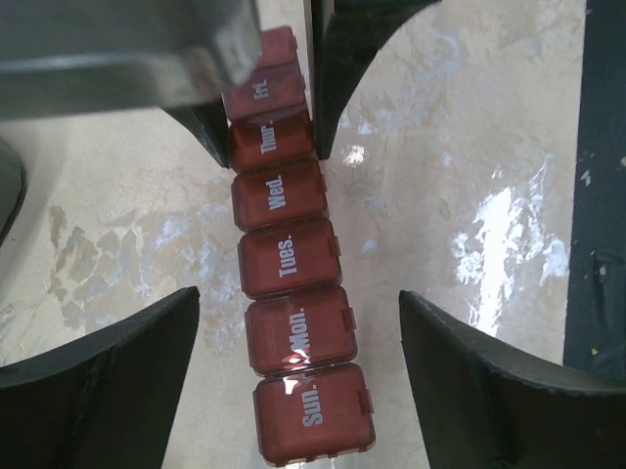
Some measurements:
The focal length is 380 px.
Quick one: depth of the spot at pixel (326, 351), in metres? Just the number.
0.136
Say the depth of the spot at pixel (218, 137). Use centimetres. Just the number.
16.0
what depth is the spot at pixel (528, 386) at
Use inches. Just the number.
2.5
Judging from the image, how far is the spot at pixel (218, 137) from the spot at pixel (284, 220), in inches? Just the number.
1.8
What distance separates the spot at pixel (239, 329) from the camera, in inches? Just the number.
8.9
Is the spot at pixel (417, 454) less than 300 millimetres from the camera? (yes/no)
Yes.
